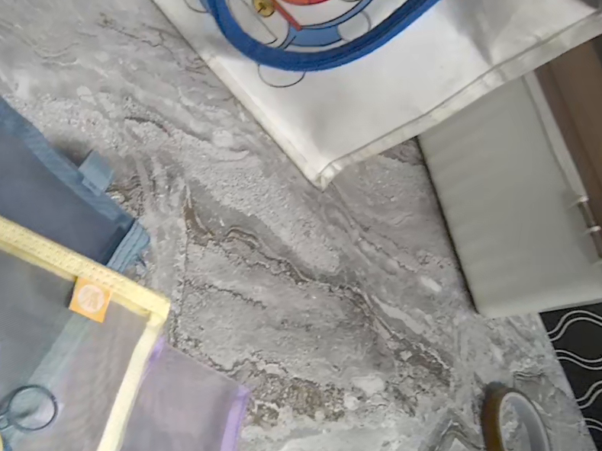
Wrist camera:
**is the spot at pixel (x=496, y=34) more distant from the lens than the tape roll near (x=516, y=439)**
No.

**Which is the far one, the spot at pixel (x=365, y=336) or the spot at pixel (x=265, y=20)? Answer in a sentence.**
Between the spot at pixel (x=365, y=336) and the spot at pixel (x=265, y=20), the object deeper in the scene is the spot at pixel (x=365, y=336).

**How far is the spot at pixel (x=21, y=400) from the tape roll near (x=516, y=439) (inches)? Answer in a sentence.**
The segment joining the spot at pixel (x=21, y=400) and the tape roll near (x=516, y=439) has a length of 17.9 inches.

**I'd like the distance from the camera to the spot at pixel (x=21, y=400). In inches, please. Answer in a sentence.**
The distance between the lens and the spot at pixel (x=21, y=400) is 9.2 inches.

